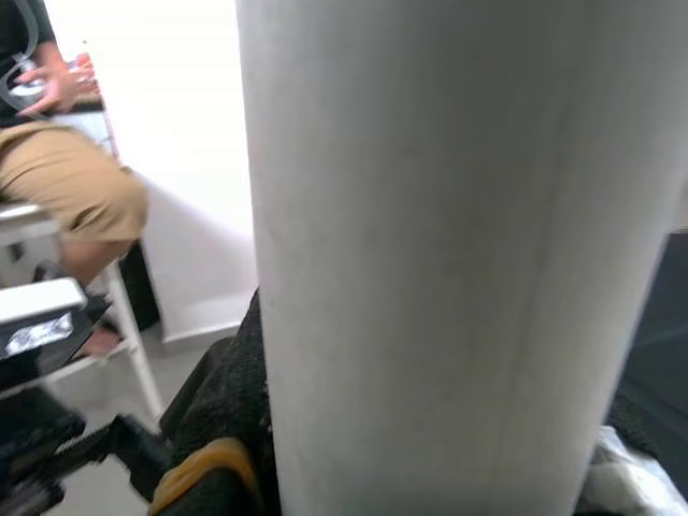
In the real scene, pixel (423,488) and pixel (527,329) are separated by 2.6 cm, point to point.
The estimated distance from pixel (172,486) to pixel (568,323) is 5.5 cm.
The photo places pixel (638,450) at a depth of 6.3 cm.
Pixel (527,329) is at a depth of 4.8 cm.
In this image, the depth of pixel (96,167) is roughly 90.9 cm.
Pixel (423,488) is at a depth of 5.6 cm.
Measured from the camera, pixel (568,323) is 4.9 cm away.
